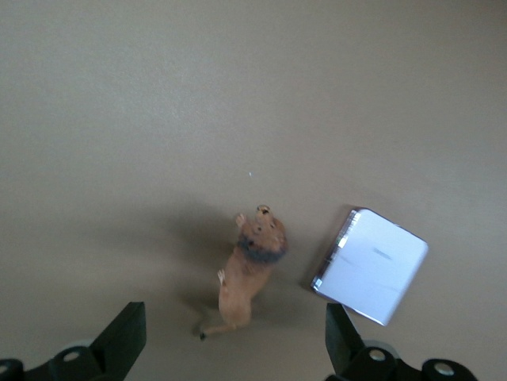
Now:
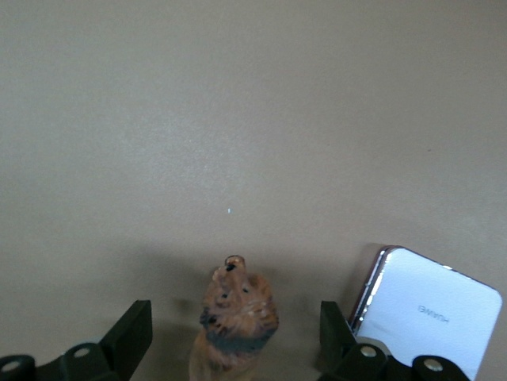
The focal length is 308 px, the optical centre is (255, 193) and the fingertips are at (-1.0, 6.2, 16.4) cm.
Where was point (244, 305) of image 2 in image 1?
[272, 234]
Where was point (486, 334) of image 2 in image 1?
[413, 268]
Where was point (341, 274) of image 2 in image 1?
[324, 224]
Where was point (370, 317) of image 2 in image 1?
[341, 253]
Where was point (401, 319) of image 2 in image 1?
[361, 256]
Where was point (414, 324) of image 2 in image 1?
[369, 259]
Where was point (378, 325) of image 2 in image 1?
[345, 258]
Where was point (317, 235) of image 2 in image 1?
[310, 196]
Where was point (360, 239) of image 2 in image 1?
[339, 201]
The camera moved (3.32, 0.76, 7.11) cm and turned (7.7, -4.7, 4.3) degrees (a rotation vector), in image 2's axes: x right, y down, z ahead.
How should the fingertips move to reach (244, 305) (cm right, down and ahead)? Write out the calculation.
Same point in image 1: (272, 234)
Lens distortion: small
Without the rotation = (272, 234) rotated by (-7.7, 4.7, -4.3) degrees = (303, 275)
Disparity in x = 303 - 244 = 59 px
Pixels from centre = 303 - 255 = 48 px
Depth = (focal length * move right - pixels from centre * move ahead) / disparity = (308 * 3.32 - 48 * 7.11) / 59 = (1022.56 - 341.28) / 59 = 681.28 / 59 = 11.5 cm
Right of the camera = (x - centre x) * depth / focal length = (244 - 255) * 11.5 / 308 = -0.4 cm
Down from the camera = (y - centre y) * depth / focal length = (305 - 193) * 11.5 / 308 = 4.2 cm
Offset = (right, down, depth) - fingertips = (-0.4, 4.2, 11.5) - (-1.0, 6.2, 16.4) = (0.6, -2.0, -4.9) cm
Between the fingers? no
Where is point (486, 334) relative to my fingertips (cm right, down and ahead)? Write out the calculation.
Same point in image 1: (413, 268)
Lens distortion: small
Without the rotation = (413, 268) rotated by (-7.7, 4.7, -4.3) degrees = (461, 304)
Disparity in y = 304 - 334 = -30 px
Pixels from centre = 304 - 193 = 111 px
Depth = (focal length * move down - pixels from centre * move ahead) / disparity = (308 * 0.76 - 111 * 7.11) / (-30) = (234.08 - 789.21) / (-30) = -555.13 / (-30) = 18.5 cm
Right of the camera = (x - centre x) * depth / focal length = (486 - 255) * 18.5 / 308 = 13.9 cm
Down from the camera = (y - centre y) * depth / focal length = (334 - 193) * 18.5 / 308 = 8.5 cm
Offset = (right, down, depth) - fingertips = (13.9, 8.5, 18.5) - (-1.0, 6.2, 16.4) = (14.9, 2.3, 2.1) cm
Between the fingers? no
